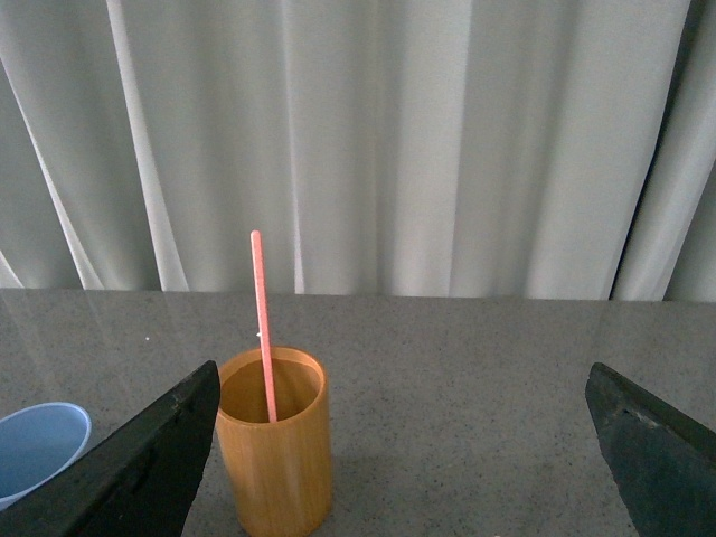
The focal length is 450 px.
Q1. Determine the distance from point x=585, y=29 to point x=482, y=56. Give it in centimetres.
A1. 11.4 cm

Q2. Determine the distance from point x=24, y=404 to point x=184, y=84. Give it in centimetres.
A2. 39.8 cm

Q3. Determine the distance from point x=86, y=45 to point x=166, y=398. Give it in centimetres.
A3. 60.7 cm

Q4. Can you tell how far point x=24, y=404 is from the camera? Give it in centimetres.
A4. 47.7 cm

